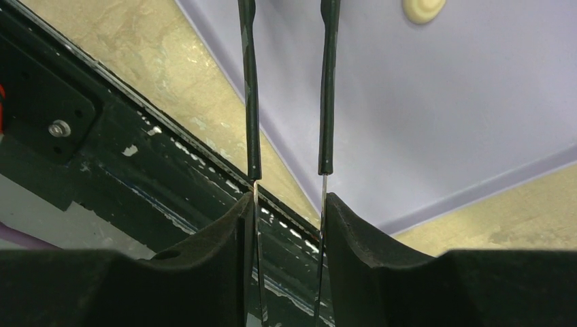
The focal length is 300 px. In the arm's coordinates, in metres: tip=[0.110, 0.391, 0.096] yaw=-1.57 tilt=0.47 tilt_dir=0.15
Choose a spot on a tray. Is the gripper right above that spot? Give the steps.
Tray: pixel (455, 124)
Where the gripper would land: (300, 142)
Offset right in the image: about 0.113 m
Offset up in the image: about 0.016 m
Image right, in the arm's axes = (cos(yaw), sin(yaw)) = (cos(-1.57), sin(-1.57)) = (0.001, -1.000)
Image up, in the arm's axes = (-sin(yaw), cos(yaw)) = (1.000, 0.001)
Move = offset right * image right + offset up * image up = 0.113 * (0.001, -1.000) + 0.016 * (1.000, 0.001) = (0.016, -0.113) m
Target = tip + move = (0.110, 0.391) + (0.016, -0.113) = (0.126, 0.278) m
Length of the move = sqrt(0.016^2 + (-0.113)^2) = 0.114 m
Lined up (within 0.02 m)? 0.114 >= 0.02, so no
